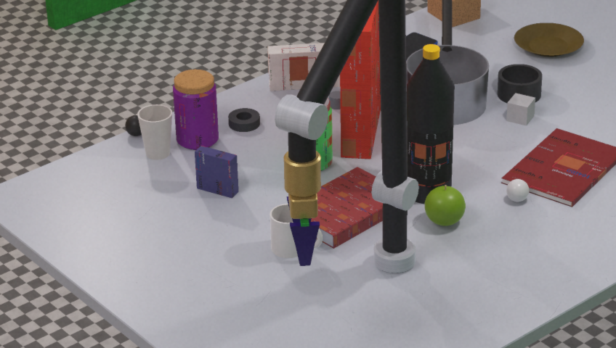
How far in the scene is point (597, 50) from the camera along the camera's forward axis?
3826mm

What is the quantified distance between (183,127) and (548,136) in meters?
0.726

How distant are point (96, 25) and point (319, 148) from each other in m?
2.486

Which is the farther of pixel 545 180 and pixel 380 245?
pixel 545 180

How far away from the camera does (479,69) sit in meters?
3.641

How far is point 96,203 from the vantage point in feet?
10.985

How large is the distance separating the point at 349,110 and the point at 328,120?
0.055 metres

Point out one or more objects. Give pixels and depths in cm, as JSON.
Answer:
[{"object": "ball", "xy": [517, 190], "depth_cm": 329.9}, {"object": "cylinder", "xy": [335, 100], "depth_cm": 361.9}]

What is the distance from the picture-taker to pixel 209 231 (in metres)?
3.260

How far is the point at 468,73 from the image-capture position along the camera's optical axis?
12.040 feet

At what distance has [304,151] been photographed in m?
2.736

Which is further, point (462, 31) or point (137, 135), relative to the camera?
point (462, 31)

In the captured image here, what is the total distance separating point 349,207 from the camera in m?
3.268

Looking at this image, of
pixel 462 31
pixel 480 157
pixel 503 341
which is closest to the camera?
pixel 503 341

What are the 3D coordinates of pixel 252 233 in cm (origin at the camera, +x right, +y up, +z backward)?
(-10.3, -11.1, -325.2)

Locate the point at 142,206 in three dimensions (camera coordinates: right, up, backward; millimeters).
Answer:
(-315, -61, -3337)

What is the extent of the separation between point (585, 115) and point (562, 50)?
0.897ft

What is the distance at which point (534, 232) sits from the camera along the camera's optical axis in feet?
10.626
